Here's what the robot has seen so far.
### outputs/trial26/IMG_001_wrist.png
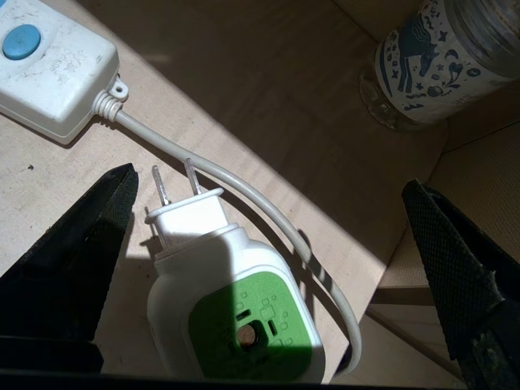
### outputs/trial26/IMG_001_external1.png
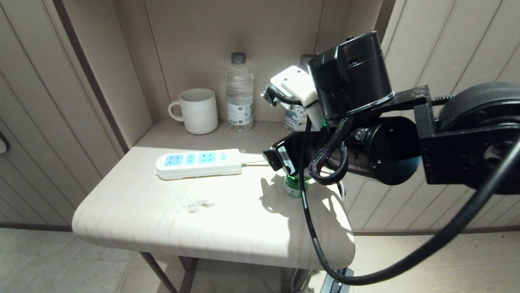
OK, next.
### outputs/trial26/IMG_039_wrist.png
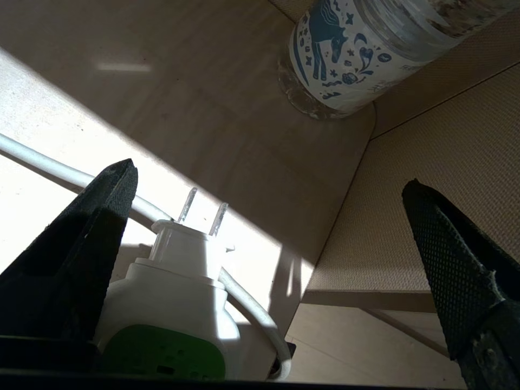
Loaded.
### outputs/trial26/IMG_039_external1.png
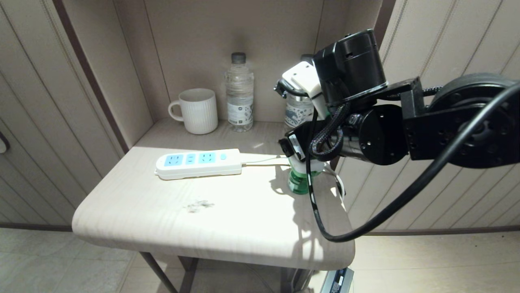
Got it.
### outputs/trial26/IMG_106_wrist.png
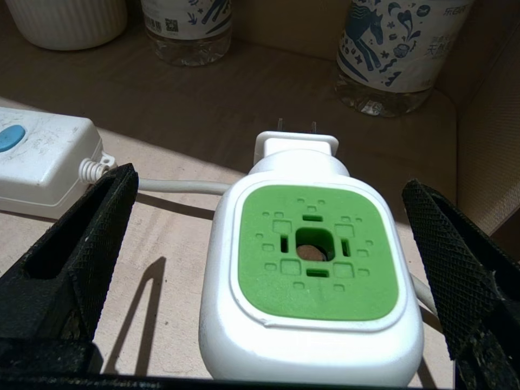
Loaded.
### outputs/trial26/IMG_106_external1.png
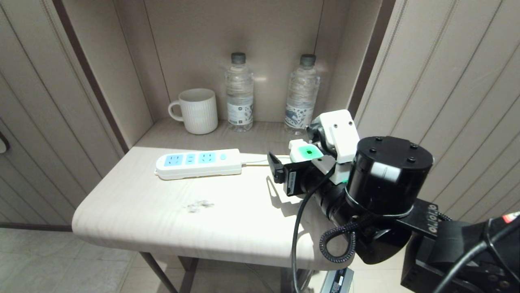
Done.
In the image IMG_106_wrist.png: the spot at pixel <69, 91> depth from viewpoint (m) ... 0.256
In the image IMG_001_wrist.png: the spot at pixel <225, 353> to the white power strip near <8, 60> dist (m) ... 0.160
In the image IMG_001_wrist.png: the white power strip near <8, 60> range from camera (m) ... 0.153
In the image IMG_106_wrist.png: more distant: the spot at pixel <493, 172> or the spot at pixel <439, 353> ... spot at pixel <493, 172>
